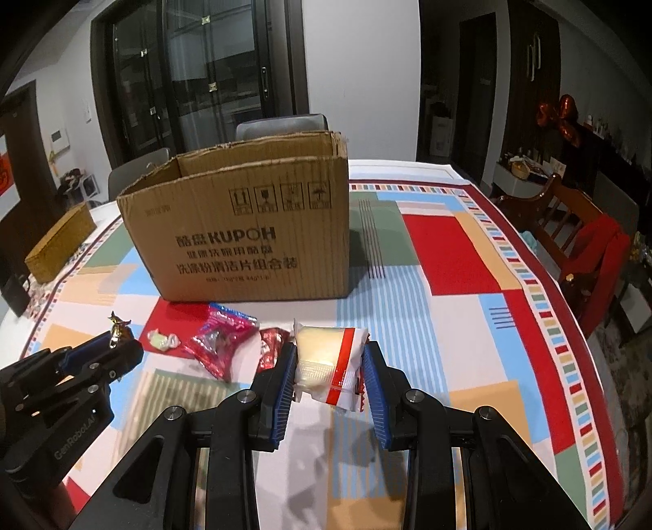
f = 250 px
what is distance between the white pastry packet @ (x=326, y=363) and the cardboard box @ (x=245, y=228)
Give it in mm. 144
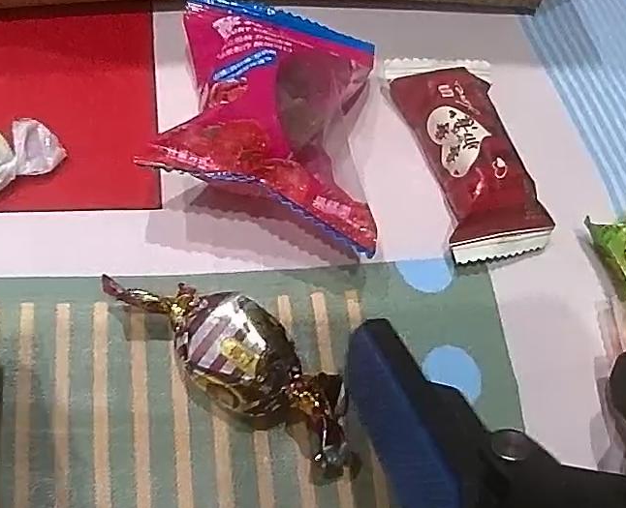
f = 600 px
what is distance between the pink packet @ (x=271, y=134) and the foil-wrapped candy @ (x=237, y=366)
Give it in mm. 49
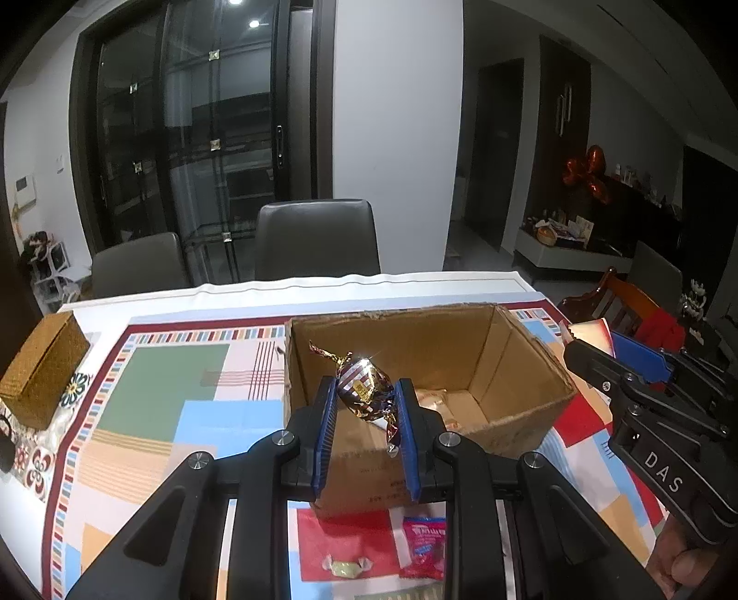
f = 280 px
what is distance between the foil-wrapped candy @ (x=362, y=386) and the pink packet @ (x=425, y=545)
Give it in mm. 203
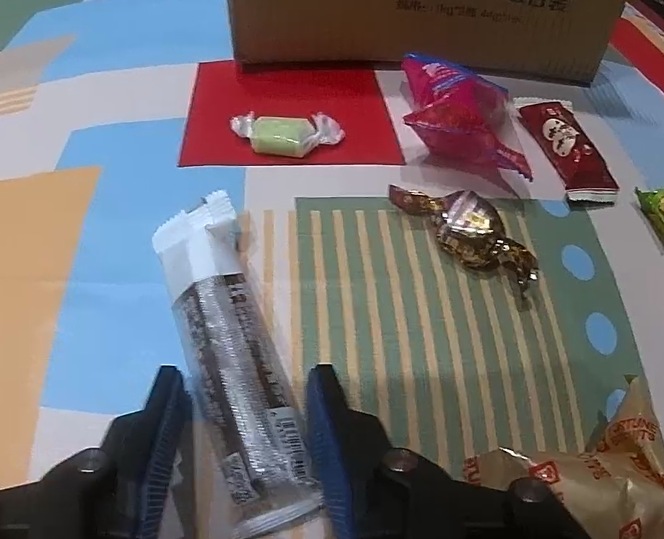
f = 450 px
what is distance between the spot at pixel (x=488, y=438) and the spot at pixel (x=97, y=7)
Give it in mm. 381
